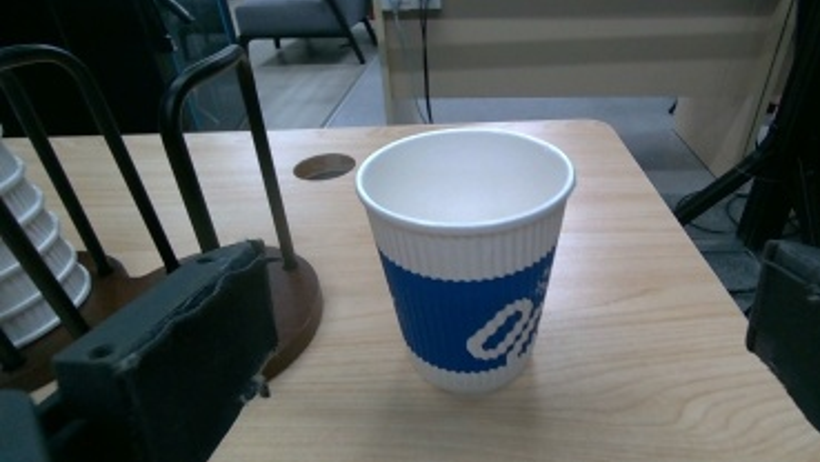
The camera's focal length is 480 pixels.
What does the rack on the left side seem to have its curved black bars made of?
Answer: Black metal
Can I get the width of the cup @ (465,254), in cm? Answer in JSON.
Answer: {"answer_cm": 6.6}
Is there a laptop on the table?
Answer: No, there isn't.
Determine the length of the cup @ (465,254). Answer in cm. Answer in JSON.
Answer: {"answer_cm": 10.6}
Range to the cup @ (465,254), in cm? Answer in JSON.
Answer: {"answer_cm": 15.4}
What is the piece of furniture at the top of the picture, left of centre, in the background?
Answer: It is a grey chair with dark legs.
